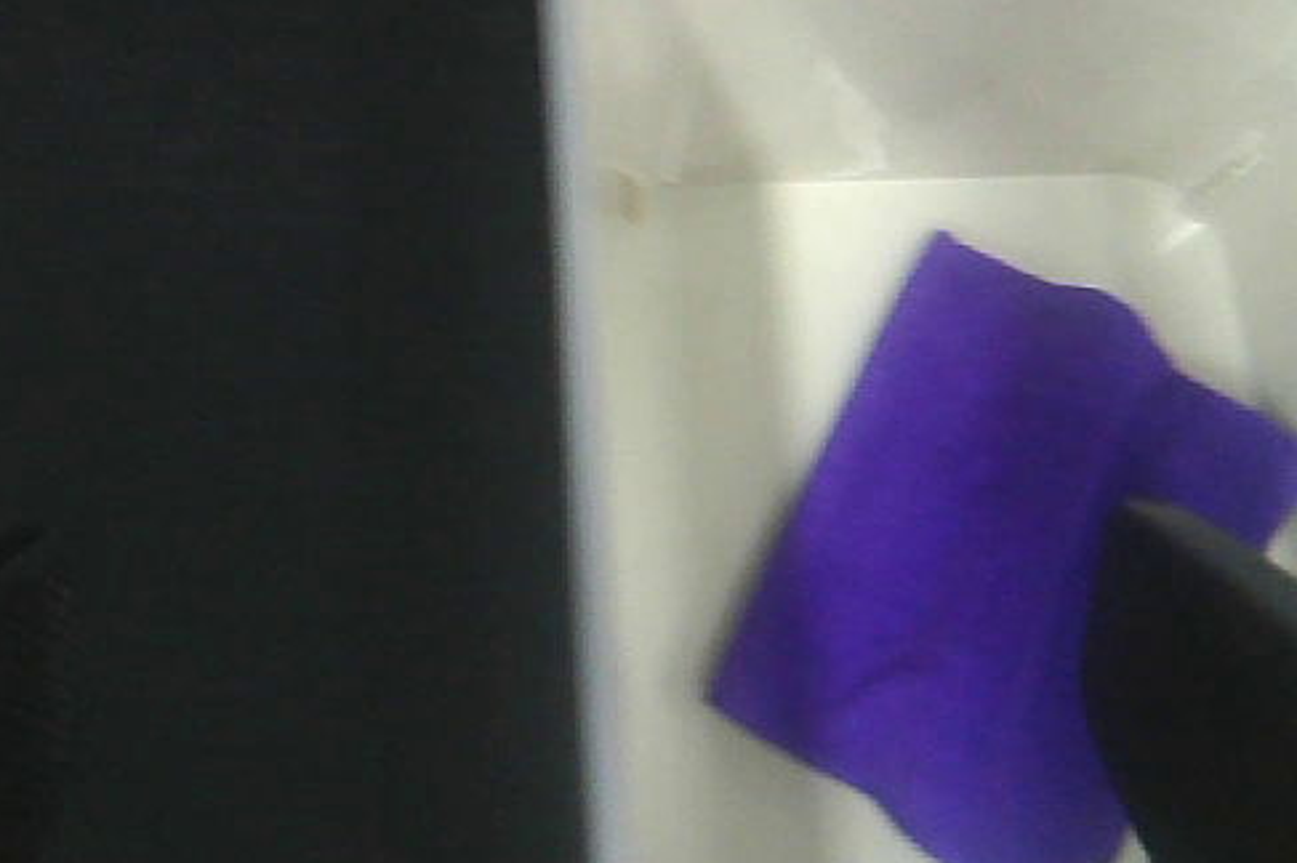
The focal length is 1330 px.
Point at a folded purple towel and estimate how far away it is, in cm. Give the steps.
Location: (978, 595)
Opposite edges: (881, 810), (1141, 323)
Apparent size = √((1141 − 881)² + (810 − 323)²) = 552 px
Actual size ≈ 17.6 cm
Distance = focal length × actual size / apparent size = 1330 × 17.6 / 552 = 42.4 cm
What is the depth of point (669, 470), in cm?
43.5
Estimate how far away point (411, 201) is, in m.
0.45
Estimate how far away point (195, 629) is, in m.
0.42
